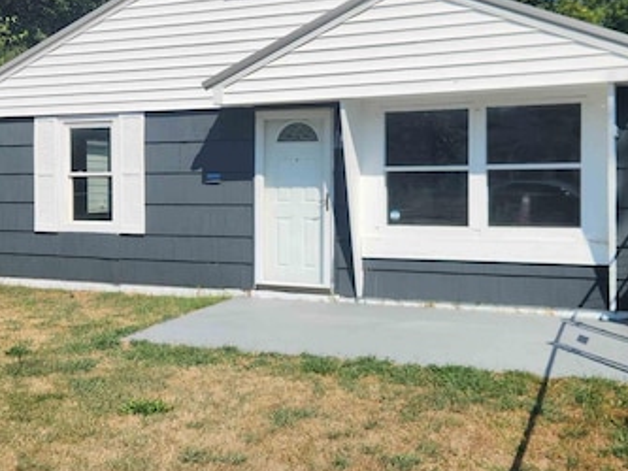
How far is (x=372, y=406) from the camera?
4.84m

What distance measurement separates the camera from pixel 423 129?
7.91 meters

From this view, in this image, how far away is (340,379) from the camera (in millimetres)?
5421

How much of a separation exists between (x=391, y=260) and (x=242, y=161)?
7.26ft

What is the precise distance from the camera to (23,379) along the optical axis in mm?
5434

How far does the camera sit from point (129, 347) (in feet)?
21.0

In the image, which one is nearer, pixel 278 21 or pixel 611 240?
pixel 611 240

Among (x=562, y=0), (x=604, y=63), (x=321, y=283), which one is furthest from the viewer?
(x=562, y=0)

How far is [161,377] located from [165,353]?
26.8 inches

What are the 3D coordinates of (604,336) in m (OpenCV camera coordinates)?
(2.59, 0.90, 6.65)

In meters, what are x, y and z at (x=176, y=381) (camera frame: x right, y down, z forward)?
(-1.03, 1.08, 5.40)

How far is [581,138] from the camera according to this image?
7.33 meters

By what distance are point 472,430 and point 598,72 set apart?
387 centimetres

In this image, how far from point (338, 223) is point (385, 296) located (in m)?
0.98

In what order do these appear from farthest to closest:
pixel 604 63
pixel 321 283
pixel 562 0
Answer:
pixel 562 0
pixel 321 283
pixel 604 63

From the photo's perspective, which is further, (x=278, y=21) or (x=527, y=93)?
(x=278, y=21)

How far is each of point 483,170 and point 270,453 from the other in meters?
4.58

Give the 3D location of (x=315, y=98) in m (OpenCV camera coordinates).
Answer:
(0.01, -1.44, 7.59)

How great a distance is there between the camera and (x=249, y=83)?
7859mm

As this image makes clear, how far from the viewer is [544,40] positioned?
22.4 ft

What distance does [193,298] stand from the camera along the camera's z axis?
347 inches

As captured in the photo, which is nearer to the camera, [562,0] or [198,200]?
[198,200]

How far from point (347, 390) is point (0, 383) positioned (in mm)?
2569
